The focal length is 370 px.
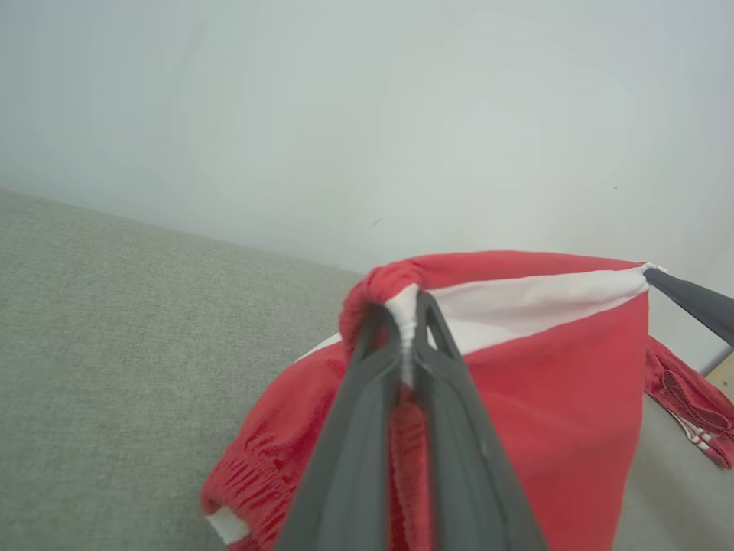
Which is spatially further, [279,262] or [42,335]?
[279,262]

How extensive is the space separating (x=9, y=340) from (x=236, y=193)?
34.5cm

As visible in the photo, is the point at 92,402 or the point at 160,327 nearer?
the point at 92,402

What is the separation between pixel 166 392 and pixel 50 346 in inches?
2.35

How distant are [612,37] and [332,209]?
459 millimetres

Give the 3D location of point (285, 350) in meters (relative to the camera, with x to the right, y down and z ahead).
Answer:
(-0.052, 0.048, 0.241)

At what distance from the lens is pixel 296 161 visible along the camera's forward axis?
49.0cm

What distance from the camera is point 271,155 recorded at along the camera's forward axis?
480 mm

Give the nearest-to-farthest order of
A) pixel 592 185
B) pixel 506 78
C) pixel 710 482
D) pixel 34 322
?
1. pixel 34 322
2. pixel 710 482
3. pixel 506 78
4. pixel 592 185

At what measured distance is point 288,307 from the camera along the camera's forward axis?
0.282 metres

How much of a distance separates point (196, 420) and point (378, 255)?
43.5 centimetres

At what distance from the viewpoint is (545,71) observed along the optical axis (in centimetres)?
50.1

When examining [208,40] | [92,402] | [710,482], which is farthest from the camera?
[208,40]

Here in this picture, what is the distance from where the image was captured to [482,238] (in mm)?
623

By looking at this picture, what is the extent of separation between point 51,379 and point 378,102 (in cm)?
43.7

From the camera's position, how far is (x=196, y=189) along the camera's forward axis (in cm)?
48.0

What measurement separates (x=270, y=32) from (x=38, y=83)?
243 millimetres

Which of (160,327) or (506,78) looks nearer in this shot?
(160,327)

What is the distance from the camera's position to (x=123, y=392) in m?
0.176

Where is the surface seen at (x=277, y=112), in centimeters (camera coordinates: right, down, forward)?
(-10.6, -19.5, 45.7)

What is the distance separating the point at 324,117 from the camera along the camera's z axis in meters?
0.471

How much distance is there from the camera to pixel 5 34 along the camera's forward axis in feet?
1.194

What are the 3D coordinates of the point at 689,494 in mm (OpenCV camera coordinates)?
(281, 191, 284)
